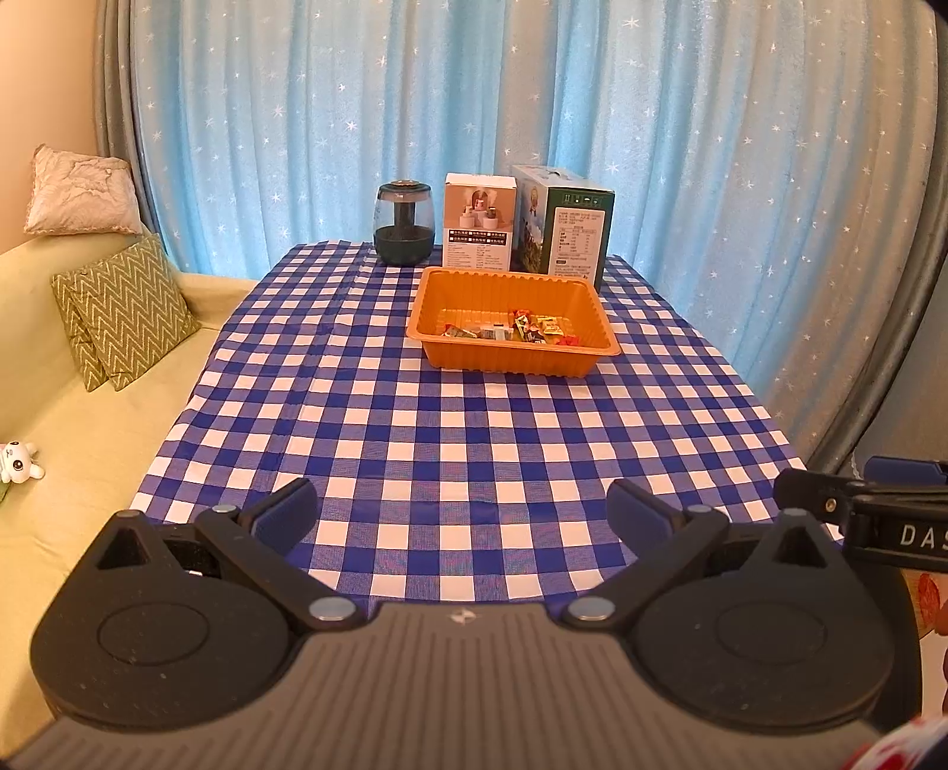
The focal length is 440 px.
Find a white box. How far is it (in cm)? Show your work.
Position in the image: (479, 201)
Endpoints: (443, 220), (513, 224)
Span in pixels = sqrt((513 - 443)^2 + (224 - 220)^2) = 70 px
Real span ≈ 13.4 cm
Depth = focal length * real span / span in pixels = 440 * 13.4 / 70 = 84.2 cm
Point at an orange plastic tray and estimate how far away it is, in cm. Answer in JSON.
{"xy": [462, 298], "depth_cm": 72.4}
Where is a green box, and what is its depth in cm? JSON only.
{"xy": [564, 217], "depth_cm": 72.9}
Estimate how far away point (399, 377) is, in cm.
58.7
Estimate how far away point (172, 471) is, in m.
0.412
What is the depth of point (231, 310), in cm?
127.8
